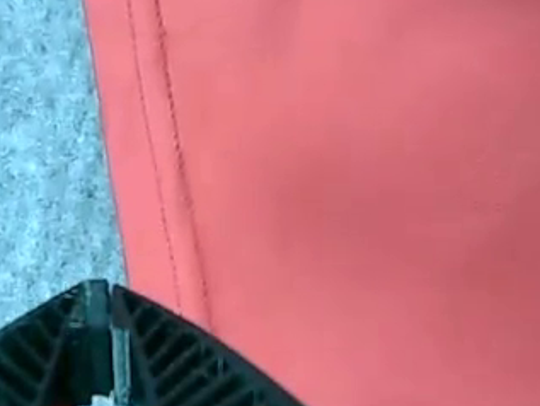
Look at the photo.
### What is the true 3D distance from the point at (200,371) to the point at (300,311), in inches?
The estimated distance from the point at (300,311) to the point at (200,371) is 3.6 inches.

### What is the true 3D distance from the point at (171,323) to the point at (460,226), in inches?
The estimated distance from the point at (460,226) to the point at (171,323) is 4.1 inches.

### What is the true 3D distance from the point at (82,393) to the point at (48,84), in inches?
The estimated distance from the point at (48,84) to the point at (82,393) is 3.6 inches.

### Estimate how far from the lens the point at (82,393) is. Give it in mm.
The distance between the lens and the point at (82,393) is 115 millimeters.

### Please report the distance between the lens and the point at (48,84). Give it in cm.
In this image, the depth of the point at (48,84) is roughly 18.1 centimeters.

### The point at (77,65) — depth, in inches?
From the viewpoint of this photo, the point at (77,65) is 7.1 inches away.

